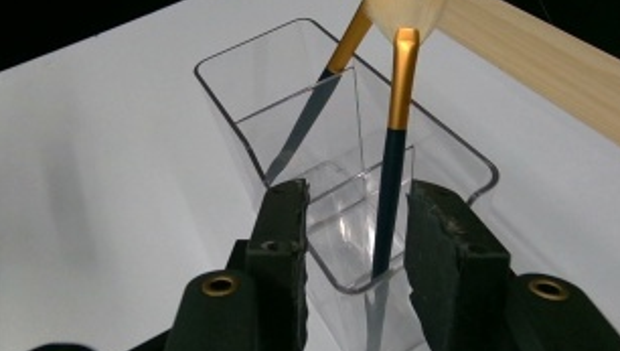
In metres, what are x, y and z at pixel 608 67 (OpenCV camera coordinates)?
(0.229, -0.082, 0.335)

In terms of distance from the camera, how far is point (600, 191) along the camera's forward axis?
0.241 metres

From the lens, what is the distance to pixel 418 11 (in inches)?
5.94

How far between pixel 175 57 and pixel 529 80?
0.974 feet

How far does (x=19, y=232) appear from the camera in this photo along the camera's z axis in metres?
0.288

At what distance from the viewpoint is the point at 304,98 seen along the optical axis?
187 millimetres

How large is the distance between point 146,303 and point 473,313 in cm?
20.7

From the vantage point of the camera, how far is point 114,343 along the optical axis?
22.6 centimetres

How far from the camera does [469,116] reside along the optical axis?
0.294 m

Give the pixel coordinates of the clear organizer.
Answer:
[345,207]

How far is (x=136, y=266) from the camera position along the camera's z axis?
0.256 m

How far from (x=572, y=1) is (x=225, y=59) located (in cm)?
129.4

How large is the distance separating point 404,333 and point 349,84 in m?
0.108

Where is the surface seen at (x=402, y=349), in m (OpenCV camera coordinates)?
(0.041, 0.077, 0.192)

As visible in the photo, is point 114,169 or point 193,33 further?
point 193,33

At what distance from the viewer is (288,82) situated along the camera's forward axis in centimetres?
22.9

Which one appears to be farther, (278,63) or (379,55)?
(379,55)
